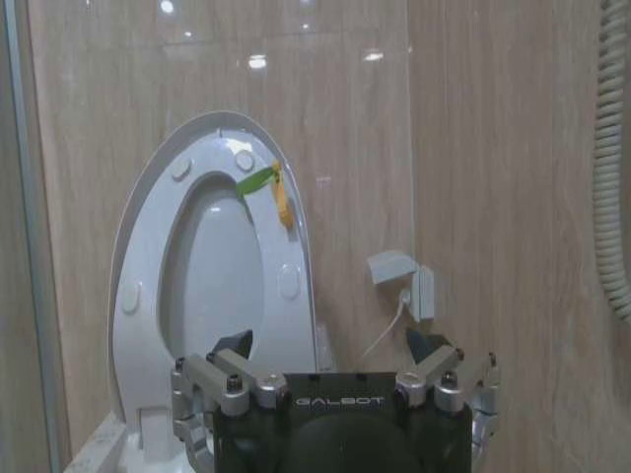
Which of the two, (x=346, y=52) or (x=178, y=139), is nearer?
(x=178, y=139)

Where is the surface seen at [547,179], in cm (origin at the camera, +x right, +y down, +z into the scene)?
(27.3, -5.4, 37.8)

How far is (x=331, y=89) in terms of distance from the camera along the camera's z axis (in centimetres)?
86.9

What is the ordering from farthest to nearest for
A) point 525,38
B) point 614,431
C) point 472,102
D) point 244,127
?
1. point 244,127
2. point 472,102
3. point 525,38
4. point 614,431

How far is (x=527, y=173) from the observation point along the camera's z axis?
16.32 inches

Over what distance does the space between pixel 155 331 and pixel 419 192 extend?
2.165 feet

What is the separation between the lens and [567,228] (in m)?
0.352

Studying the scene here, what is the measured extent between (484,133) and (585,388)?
30.9 centimetres

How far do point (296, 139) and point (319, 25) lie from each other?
24.2cm

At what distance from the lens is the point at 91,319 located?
0.915 m

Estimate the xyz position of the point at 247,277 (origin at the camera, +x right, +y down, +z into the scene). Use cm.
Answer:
(-14.0, 5.5, 64.1)

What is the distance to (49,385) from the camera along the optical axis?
35.32 inches

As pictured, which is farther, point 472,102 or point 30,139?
point 30,139

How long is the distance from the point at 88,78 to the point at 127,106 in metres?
0.123

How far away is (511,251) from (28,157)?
117.4 cm

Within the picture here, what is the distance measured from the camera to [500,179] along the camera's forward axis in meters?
0.480

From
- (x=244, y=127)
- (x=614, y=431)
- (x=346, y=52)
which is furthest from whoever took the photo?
(x=346, y=52)

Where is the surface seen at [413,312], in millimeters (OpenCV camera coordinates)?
(240, 136, 805)

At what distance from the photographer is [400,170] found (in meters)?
0.855

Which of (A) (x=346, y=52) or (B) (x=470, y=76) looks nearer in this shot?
(B) (x=470, y=76)

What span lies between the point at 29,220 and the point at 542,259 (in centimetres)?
118.5

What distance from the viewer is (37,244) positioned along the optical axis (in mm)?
891

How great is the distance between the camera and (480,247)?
54.9 centimetres
